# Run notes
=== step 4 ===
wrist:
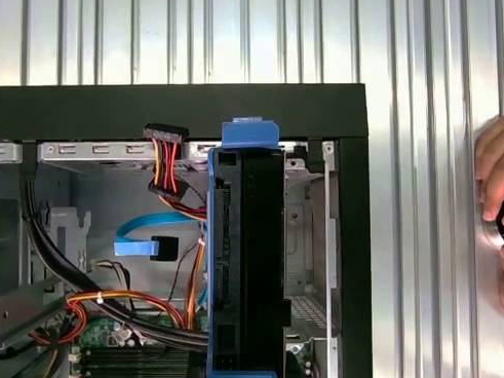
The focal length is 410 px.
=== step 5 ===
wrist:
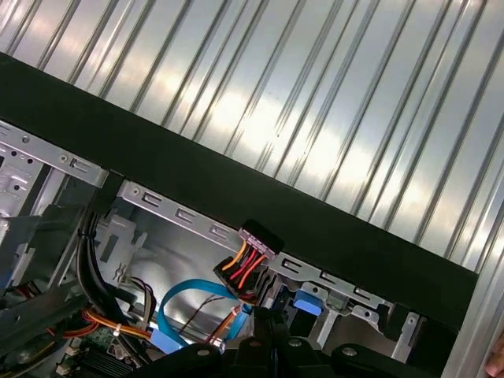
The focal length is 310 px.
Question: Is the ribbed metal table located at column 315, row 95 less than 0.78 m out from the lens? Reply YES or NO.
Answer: YES

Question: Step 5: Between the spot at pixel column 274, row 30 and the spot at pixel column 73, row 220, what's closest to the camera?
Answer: The spot at pixel column 73, row 220

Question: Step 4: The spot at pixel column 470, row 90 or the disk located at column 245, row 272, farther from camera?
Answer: The spot at pixel column 470, row 90

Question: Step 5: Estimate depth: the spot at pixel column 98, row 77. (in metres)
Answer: 0.365 m

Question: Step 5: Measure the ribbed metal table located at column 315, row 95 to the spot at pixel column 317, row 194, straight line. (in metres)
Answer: 0.118 m

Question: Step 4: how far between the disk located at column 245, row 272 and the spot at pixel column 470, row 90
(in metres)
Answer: 0.436 m

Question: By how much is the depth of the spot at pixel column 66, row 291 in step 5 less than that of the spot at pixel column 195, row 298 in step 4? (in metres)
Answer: 0.088 m

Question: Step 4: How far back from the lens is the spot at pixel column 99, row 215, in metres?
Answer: 0.422 m

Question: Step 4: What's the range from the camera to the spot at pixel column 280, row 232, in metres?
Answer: 0.124 m

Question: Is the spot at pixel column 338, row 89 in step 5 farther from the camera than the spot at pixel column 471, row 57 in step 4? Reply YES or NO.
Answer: NO

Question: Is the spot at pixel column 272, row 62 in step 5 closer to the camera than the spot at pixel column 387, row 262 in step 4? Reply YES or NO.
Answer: YES

